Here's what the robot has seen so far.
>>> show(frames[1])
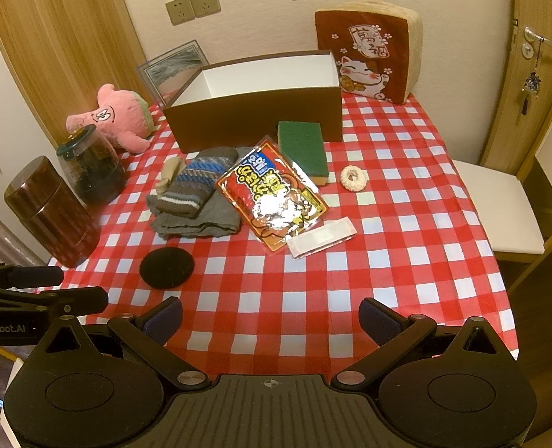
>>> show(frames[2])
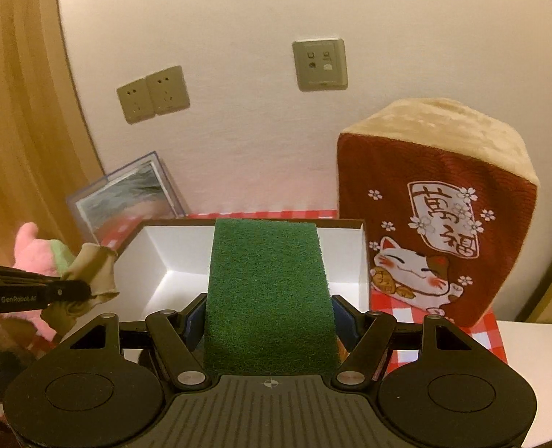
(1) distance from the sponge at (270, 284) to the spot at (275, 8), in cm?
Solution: Somewhere around 45.0 cm.
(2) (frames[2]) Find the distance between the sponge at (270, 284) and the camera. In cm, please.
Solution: The camera is 12.6 cm from the sponge at (270, 284).
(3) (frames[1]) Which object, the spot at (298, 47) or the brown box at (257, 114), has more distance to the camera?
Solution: The spot at (298, 47), it's more distant.
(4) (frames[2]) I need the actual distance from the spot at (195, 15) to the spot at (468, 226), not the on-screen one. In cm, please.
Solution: Approximately 52.8 cm.
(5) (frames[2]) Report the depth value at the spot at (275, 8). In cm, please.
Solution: Approximately 34.9 cm.
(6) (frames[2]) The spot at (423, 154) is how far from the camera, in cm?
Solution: Roughly 22.5 cm.
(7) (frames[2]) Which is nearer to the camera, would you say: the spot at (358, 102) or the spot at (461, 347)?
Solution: That's the spot at (461, 347).
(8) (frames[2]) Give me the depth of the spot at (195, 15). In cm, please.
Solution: Around 36.9 cm.
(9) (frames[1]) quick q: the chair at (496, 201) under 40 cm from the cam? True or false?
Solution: False.
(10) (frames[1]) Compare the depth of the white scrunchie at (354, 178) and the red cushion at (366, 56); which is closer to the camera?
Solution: The white scrunchie is nearer.
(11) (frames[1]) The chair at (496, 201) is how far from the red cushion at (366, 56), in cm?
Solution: That's roughly 67.4 cm.
